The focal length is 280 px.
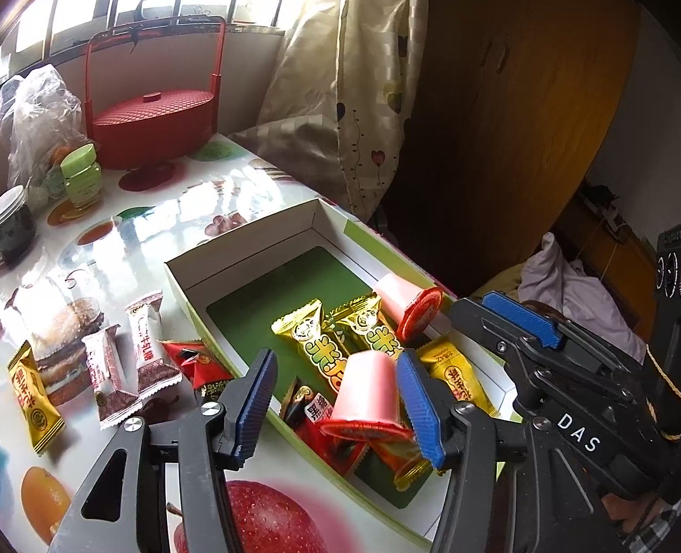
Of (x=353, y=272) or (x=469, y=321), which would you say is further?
(x=353, y=272)

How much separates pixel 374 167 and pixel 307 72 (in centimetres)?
30.8

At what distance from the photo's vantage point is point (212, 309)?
179mm

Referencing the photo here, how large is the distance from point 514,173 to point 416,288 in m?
0.750

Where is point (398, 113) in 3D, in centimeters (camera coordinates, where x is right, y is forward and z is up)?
(13.7, 55.0, 38.1)

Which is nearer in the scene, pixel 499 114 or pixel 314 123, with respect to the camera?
pixel 314 123

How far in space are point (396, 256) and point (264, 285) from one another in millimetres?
106

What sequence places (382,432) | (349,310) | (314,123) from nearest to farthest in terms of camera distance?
(382,432) → (349,310) → (314,123)

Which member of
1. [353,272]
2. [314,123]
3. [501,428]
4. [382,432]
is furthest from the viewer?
[314,123]

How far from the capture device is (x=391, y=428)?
104 mm

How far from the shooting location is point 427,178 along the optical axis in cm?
84.6

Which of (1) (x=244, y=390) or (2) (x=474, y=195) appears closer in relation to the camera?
(1) (x=244, y=390)

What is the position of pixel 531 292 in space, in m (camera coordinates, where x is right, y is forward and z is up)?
(0.606, 0.715, -0.044)

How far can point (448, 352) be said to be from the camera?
182mm

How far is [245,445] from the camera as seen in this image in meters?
0.068

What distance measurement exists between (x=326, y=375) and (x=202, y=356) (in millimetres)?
72

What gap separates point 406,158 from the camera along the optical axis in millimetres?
833

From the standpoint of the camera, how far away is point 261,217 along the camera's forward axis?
207 mm

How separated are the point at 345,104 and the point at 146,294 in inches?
21.85

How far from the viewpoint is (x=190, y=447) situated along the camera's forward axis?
0.055m

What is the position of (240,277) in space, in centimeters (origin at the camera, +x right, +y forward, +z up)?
(-7.8, 20.4, 0.0)

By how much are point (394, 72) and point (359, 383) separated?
0.640 meters

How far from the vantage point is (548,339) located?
127mm
